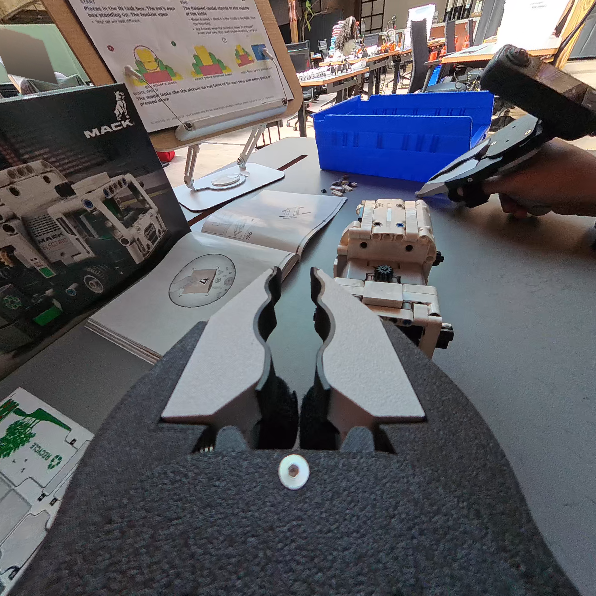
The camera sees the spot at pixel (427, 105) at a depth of 53.4 cm.
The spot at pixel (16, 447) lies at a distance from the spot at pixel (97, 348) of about 9.0 cm.
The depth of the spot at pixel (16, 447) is 19.5 cm.
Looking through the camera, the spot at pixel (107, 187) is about 27.6 cm away.
